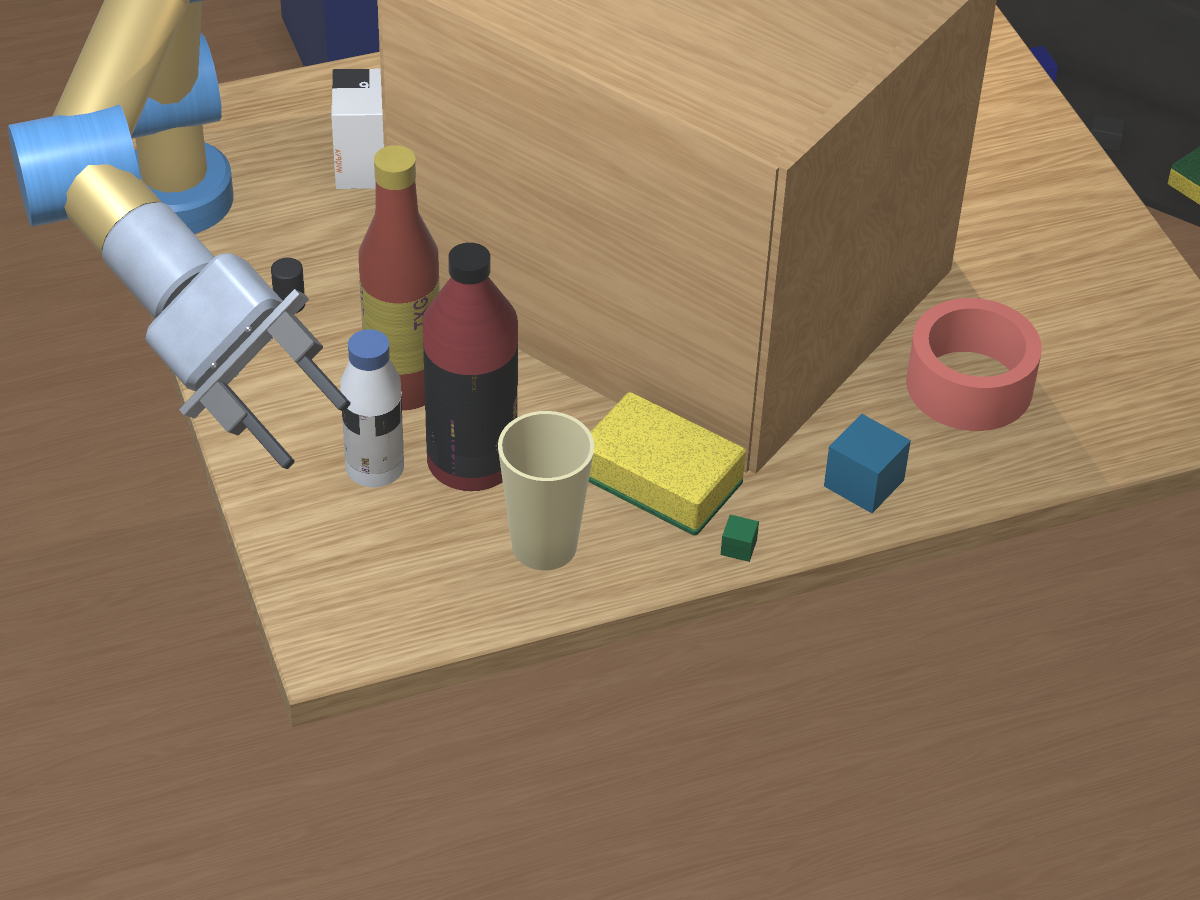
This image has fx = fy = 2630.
Prompt: For this image, determine the depth of the cup seen at column 545, row 485. Give it in m.
Response: 1.86 meters

Prompt: Measure how far the cup seen at column 545, row 485 and pixel column 1146, row 396 are from each other. Give it in m.
Response: 0.53 meters

Prompt: How far does pixel column 179, row 145 lie from the point of view of this shot? Give it in m.
Response: 2.13 meters

Prompt: Could you estimate how far the bottle seen at column 469, row 372 is from the camera? Give it in m.
Response: 1.90 meters

Prompt: Is pixel column 510, row 503 less than 3.2 meters out from the lens?
Response: yes

Prompt: Quick one: depth of the cylinder seen at column 287, row 277? Give it in m.
Response: 2.09 meters

